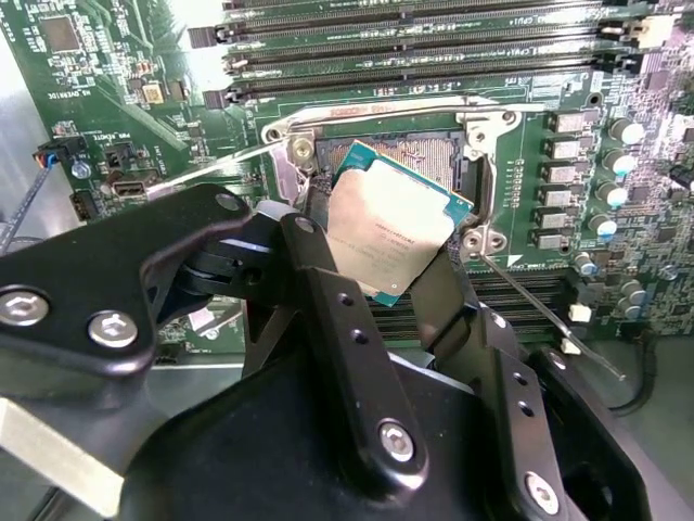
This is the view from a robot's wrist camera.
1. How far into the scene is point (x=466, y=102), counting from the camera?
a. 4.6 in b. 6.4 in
b
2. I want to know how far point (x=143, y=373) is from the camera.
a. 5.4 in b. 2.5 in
b
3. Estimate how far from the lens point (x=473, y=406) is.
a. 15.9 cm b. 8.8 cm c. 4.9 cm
b
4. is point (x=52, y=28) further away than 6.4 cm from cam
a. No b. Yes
b
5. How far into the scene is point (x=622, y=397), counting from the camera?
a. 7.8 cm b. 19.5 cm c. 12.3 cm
b
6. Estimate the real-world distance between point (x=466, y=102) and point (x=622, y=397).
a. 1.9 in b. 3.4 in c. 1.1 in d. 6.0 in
d
